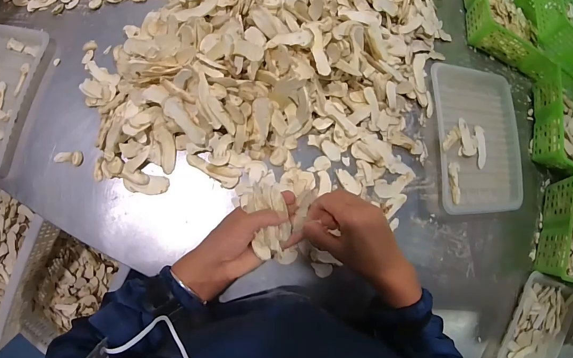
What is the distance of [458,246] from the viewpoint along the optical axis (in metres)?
0.51

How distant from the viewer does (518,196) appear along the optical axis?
51.1 centimetres

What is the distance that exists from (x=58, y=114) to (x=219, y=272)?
14.33 inches

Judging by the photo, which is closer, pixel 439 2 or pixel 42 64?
pixel 42 64

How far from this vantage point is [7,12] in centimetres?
42.2

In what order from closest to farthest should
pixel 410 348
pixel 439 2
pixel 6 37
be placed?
1. pixel 410 348
2. pixel 6 37
3. pixel 439 2

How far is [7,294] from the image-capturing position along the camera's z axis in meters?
0.46

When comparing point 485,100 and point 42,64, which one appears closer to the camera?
point 42,64

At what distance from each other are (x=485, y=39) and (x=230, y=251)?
0.63 meters

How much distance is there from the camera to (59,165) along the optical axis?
417mm

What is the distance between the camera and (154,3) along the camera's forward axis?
1.558ft

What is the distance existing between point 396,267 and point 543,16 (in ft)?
2.09

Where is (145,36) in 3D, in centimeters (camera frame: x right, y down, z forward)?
(-22.0, -22.1, 43.9)

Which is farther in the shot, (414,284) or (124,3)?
(124,3)

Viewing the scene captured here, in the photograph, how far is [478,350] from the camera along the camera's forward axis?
1.609 ft

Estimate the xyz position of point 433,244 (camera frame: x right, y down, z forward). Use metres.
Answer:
(0.245, 0.113, 0.497)

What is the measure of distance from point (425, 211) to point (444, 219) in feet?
0.15

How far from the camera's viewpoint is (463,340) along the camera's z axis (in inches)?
18.87

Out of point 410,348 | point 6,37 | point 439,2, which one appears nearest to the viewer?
point 410,348

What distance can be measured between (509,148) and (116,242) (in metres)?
0.72

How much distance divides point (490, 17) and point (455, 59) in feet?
0.39

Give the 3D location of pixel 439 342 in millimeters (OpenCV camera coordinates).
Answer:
(196, 210, 342)

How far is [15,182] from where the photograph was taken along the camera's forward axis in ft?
1.31
